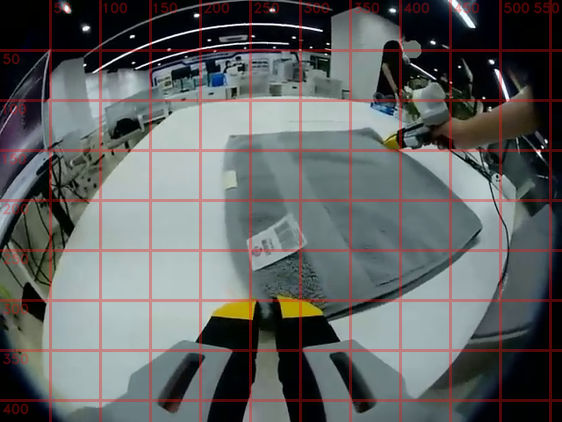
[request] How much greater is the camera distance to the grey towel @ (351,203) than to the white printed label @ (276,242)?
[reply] 3.8 centimeters.
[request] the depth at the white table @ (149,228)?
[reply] 18.1 centimeters.
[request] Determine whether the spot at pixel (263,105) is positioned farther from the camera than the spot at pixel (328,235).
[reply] Yes.
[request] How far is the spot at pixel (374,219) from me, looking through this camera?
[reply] 17.6 centimeters.
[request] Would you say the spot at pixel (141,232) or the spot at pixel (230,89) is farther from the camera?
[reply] The spot at pixel (230,89).
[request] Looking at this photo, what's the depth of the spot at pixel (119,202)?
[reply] 22.2 centimeters.
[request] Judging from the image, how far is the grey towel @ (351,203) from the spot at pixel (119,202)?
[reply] 33.9 centimeters.
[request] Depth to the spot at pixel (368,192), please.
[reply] 21.3 centimeters.
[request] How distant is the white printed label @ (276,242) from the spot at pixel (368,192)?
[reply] 13.9 centimeters.
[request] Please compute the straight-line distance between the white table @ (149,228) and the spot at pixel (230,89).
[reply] 275.5 centimeters.
